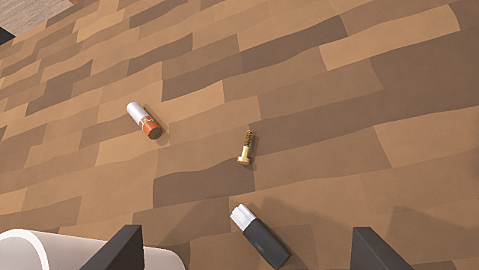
Input: To aim the TCP right at the battery, is that up or down in the image? Reply in plain English.
Output: Shift up.
Input: To aim the TCP right at the bolt, is that up or down in the image? Reply in plain English.
Output: Shift up.
Input: To aim the TCP right at the point at <101, 121>, is that up or down in the image? Reply in plain English.
Output: Shift up.
Input: To aim the TCP right at the point at <422, 22>, is that up or down in the image? Reply in plain English.
Output: Shift up.
Input: For alignment with the battery, would you move the gripper left or right? Reply in plain English.
Output: Going by the photo, left.
Input: How far is it from the fingertips to the plug? I need it in inches. Reply in plain English.
Output: My estimate: 2.0in.
